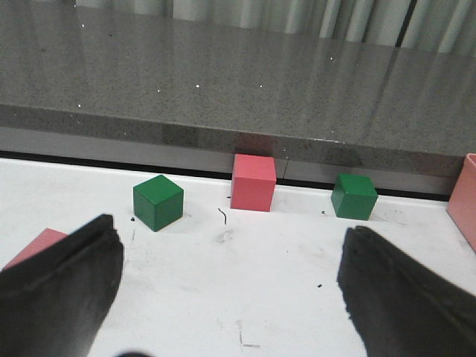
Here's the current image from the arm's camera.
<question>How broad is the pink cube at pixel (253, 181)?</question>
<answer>6.0 cm.</answer>
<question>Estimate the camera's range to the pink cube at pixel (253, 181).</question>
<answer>50.7 cm.</answer>
